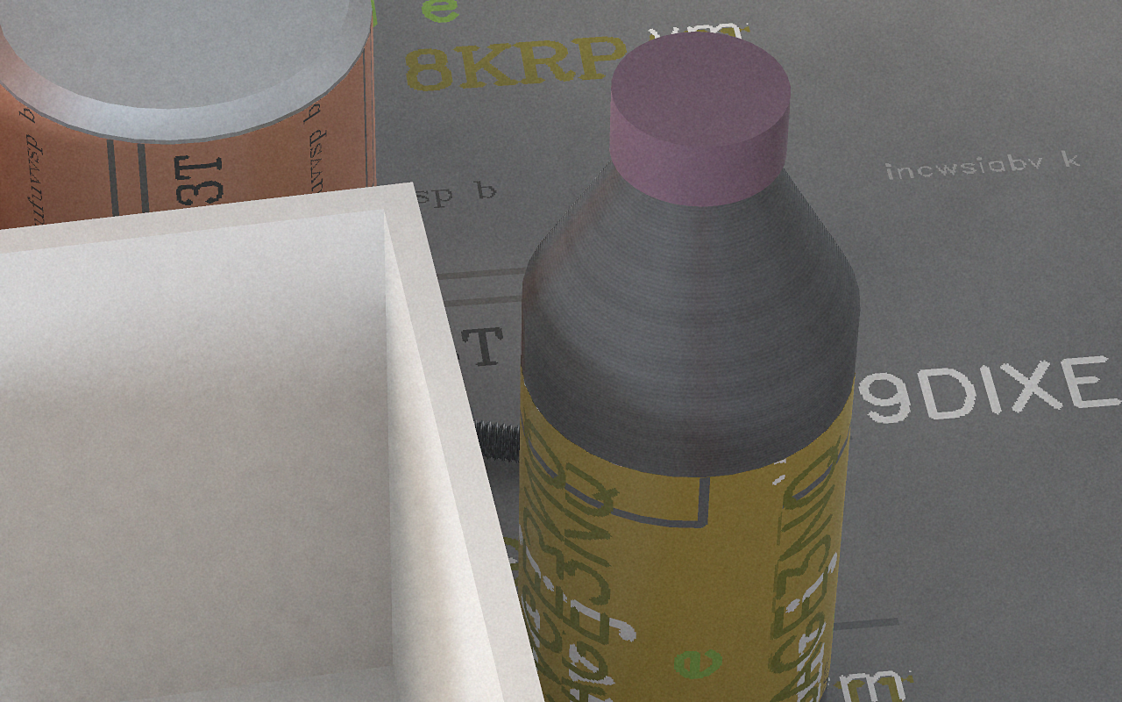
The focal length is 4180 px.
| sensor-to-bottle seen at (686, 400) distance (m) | 0.706 |
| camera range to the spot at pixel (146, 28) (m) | 0.774 |
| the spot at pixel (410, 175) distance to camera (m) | 0.913 |
